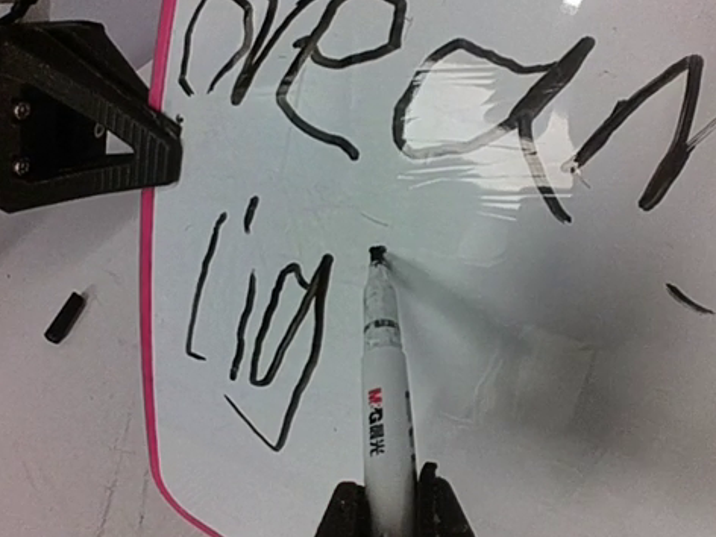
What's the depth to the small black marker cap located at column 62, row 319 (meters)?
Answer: 0.352
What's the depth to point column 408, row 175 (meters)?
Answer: 0.129
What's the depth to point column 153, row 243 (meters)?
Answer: 0.181
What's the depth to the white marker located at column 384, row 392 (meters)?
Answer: 0.099
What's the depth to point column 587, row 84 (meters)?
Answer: 0.102
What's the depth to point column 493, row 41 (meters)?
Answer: 0.108
